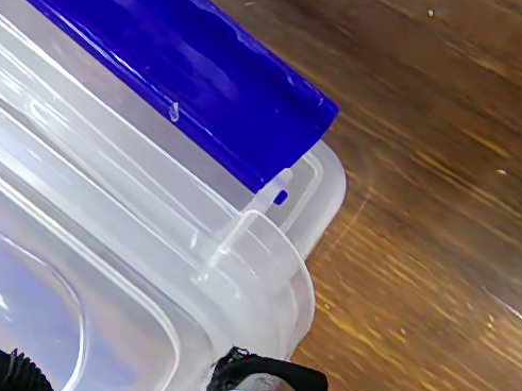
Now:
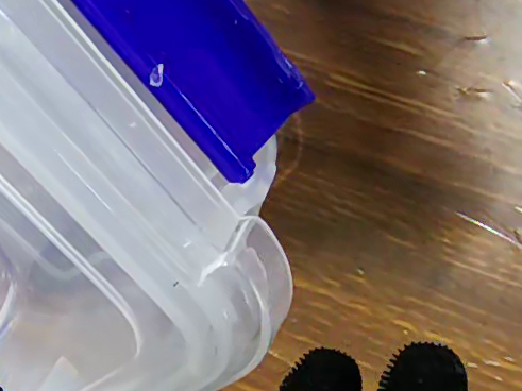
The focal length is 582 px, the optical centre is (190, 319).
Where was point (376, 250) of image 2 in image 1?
[423, 316]
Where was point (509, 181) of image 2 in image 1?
out of view
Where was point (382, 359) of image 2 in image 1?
out of view
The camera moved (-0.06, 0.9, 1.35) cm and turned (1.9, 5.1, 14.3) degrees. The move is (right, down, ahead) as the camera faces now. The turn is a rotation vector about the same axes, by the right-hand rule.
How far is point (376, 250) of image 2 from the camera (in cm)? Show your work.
In image 1: (423, 316)
Lens distortion: small
With the camera's turn undone = (423, 316) rotated by (-1.9, -5.1, -14.3) degrees = (360, 286)
Disparity in y = 286 - 250 = 36 px
Pixels from centre = 286 - 319 = -33 px
Depth = (focal length * move down - pixels from centre * move ahead) / disparity = (582 * 0.9 - (-33) * 1.35) / 36 = (523.8 - (-44.55)) / 36 = 568.35 / 36 = 15.8 cm
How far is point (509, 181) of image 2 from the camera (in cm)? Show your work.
In image 1: out of view, so can't triangulate
Depth: about 13.4 cm
